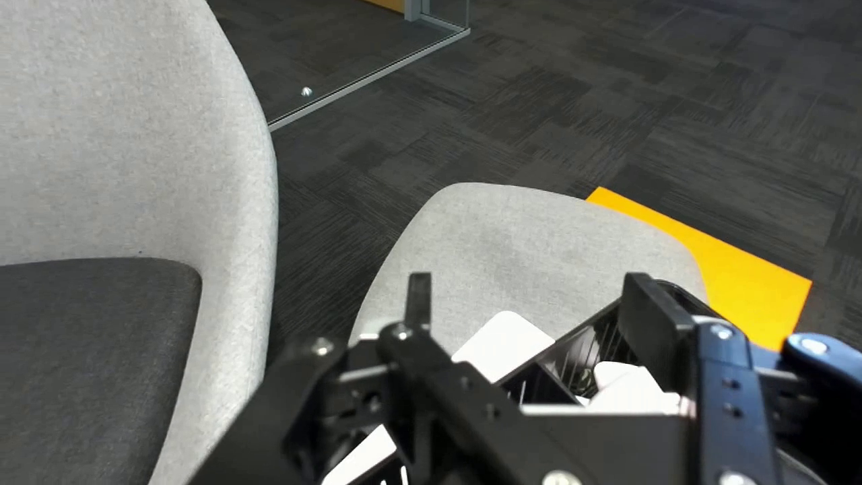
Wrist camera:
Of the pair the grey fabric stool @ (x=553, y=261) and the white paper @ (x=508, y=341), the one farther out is the grey fabric stool.
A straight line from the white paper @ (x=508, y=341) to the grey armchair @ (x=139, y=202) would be 64.1 cm long.
